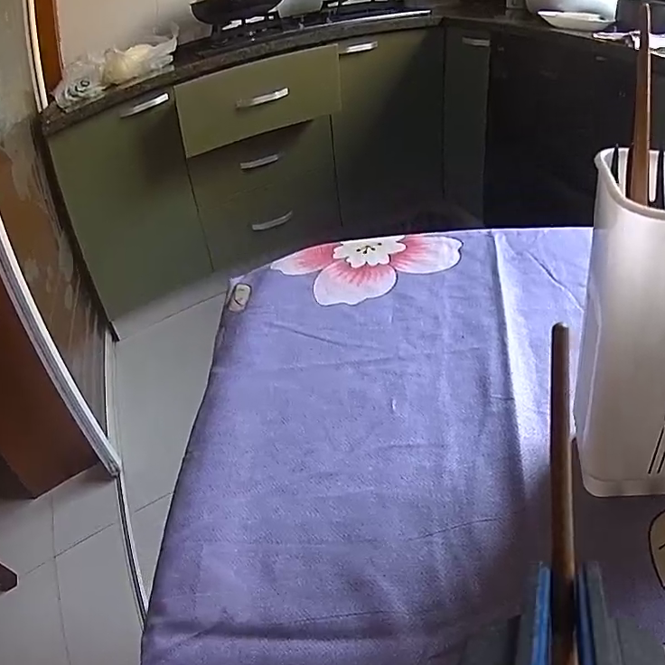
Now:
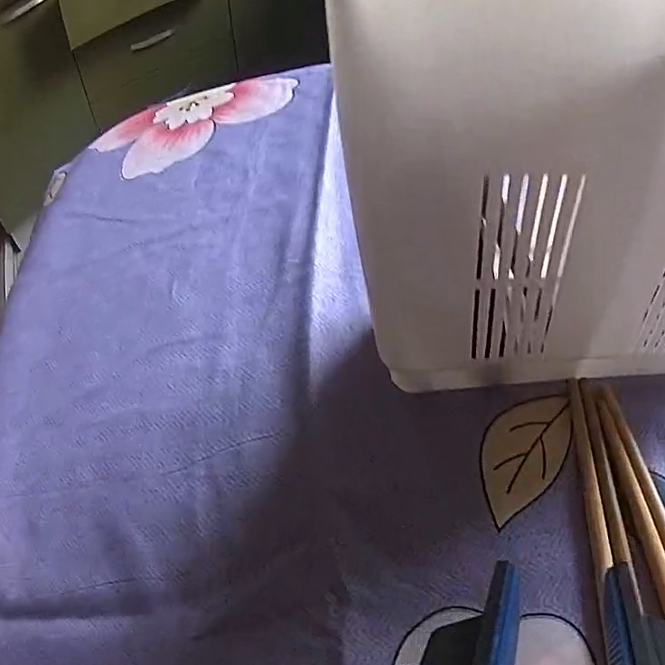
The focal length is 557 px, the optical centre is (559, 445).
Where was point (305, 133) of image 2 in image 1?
[480, 291]
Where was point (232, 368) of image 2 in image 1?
[456, 469]
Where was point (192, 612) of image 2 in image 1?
[433, 637]
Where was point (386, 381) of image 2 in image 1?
[579, 488]
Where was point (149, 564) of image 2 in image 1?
[395, 602]
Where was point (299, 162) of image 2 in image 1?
[482, 316]
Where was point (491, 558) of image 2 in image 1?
[660, 606]
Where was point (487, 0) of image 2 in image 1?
out of view
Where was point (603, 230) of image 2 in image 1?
out of view
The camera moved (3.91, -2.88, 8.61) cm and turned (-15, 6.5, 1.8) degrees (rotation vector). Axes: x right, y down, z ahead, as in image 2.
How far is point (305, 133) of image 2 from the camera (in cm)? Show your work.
Match in image 1: (480, 291)
Lens distortion: too large to triangulate
Estimated depth ≈ 25.3 cm
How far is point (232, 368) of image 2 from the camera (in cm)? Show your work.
Match in image 1: (456, 469)
Lens distortion: too large to triangulate
Estimated depth ≈ 18.4 cm
